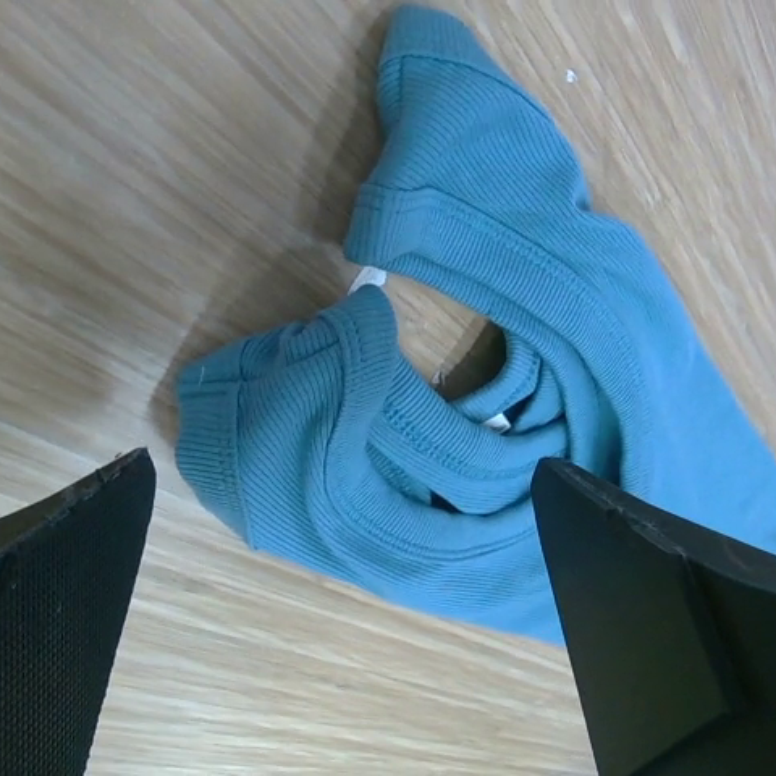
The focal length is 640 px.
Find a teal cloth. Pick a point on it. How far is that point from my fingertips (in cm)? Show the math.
Where the fingertips would meet: at (347, 469), depth ≈ 14.9 cm
Teal cloth: at (319, 445), depth ≈ 16.8 cm
Ahead = object depth − fingertip depth = 16.8 − 14.9 = 1.9 cm
Right of the fingertips ≈ -0.8 cm
Down from the fingertips ≈ -0.4 cm
Distance = √(ahead² + right² + down²) = √(1.9² + (-0.8)² + (-0.4)²) = 2.1 cm
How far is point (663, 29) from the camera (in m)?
0.206
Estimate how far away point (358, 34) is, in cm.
15.8
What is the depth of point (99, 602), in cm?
11.5
